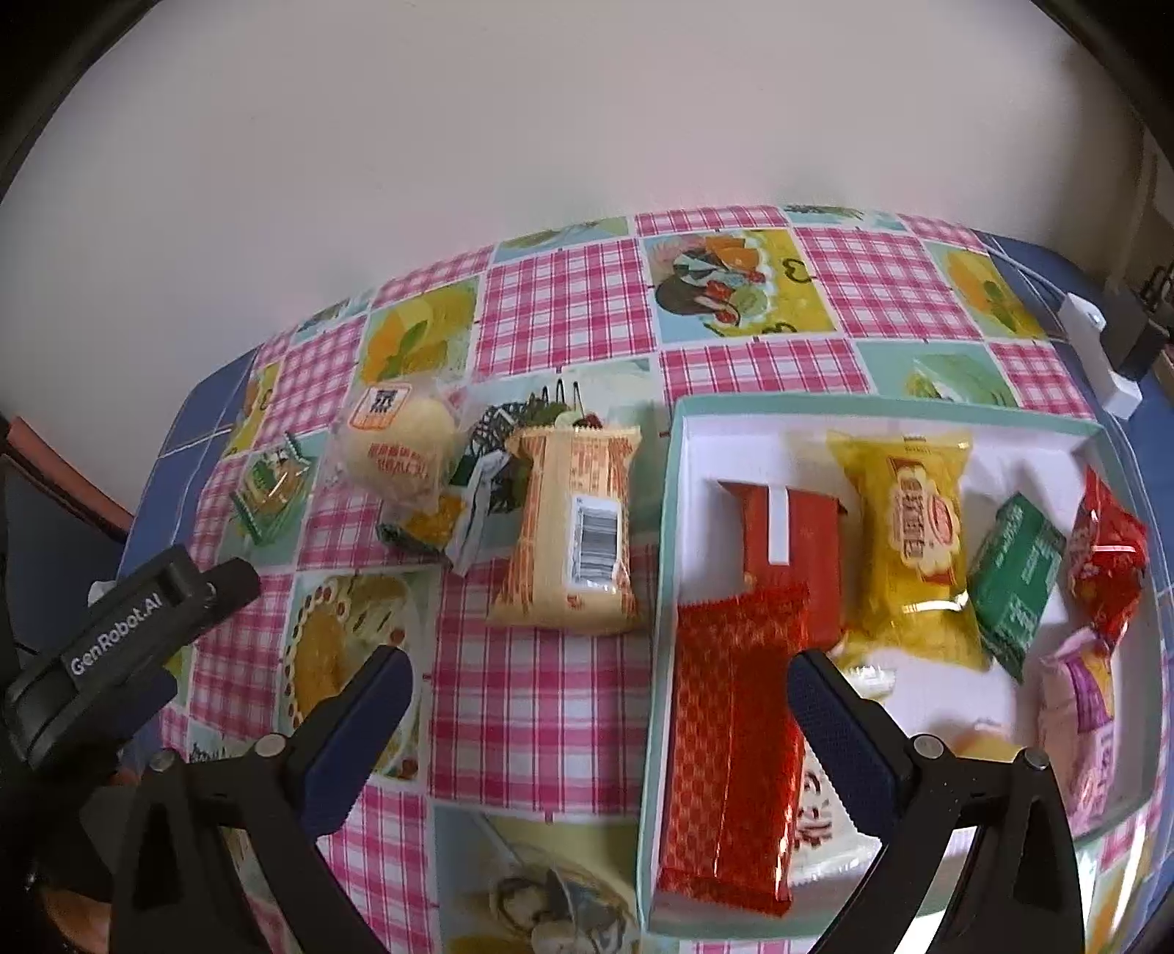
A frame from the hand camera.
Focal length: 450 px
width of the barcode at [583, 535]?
about 2.1 centimetres

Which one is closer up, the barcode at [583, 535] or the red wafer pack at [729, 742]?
the red wafer pack

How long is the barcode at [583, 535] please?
about 3.8 centimetres

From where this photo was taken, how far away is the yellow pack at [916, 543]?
about 13.3 centimetres

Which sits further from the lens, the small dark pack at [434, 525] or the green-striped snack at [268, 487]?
the green-striped snack

